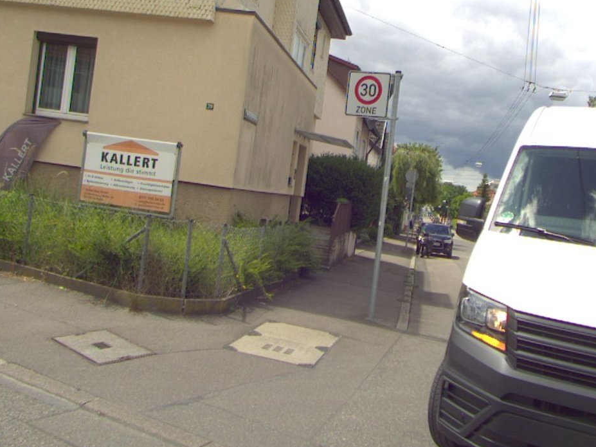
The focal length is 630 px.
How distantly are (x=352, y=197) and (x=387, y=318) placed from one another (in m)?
9.89

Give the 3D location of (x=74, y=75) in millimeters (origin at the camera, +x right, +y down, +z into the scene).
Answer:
(-3879, -2486, 11200)

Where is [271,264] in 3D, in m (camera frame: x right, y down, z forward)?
(-0.37, 0.57, 9.19)

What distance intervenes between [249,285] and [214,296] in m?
1.09

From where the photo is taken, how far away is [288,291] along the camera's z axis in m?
9.90

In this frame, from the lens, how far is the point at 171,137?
10.7 metres

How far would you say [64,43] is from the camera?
1107cm

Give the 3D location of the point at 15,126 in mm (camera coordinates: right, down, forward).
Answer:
(-4800, -1601, 11034)

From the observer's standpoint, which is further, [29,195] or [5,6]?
[5,6]

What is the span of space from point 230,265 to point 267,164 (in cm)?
474

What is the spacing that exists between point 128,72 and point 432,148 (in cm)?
4755

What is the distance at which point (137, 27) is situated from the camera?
10731 mm

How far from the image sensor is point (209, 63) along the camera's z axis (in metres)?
10.5

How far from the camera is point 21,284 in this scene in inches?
294

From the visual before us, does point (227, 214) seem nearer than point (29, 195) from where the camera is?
No

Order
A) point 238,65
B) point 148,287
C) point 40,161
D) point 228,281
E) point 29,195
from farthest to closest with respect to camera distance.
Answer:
point 40,161 → point 238,65 → point 29,195 → point 228,281 → point 148,287

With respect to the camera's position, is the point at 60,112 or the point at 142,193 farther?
the point at 60,112

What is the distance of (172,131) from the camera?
10.6 metres

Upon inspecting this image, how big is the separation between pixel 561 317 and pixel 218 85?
821 centimetres

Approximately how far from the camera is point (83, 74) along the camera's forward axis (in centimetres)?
1136

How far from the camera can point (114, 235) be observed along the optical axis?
7659 mm

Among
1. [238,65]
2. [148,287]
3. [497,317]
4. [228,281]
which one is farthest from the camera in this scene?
[238,65]

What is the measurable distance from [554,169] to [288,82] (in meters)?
8.62
